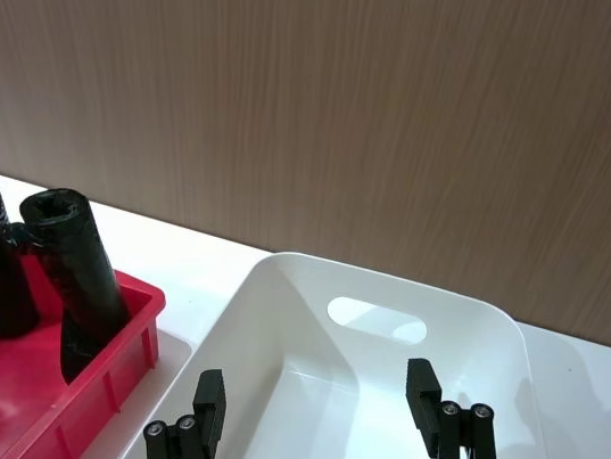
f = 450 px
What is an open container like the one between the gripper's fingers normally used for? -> Holding and carrying small items
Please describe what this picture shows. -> A robot gripper's two black fingers are over an empty white plastic bin on a white surface, with a red bin holding black rolled items to the left and a wood-grain panel behind.
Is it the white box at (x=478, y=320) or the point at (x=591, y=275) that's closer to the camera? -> The white box at (x=478, y=320).
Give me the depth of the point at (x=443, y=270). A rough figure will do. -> 0.48m.
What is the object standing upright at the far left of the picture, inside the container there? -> It is a dark, shiny, tube-shaped item that looks like a roll of black plastic.
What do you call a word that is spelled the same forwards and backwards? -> A word spelled the same in both directions is called a palindrome.
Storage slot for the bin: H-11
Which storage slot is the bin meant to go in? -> The bin is meant to go in slot H-11.
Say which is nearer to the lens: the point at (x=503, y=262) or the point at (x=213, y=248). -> The point at (x=503, y=262).
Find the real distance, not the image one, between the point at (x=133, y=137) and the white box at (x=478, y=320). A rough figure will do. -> 0.41m.
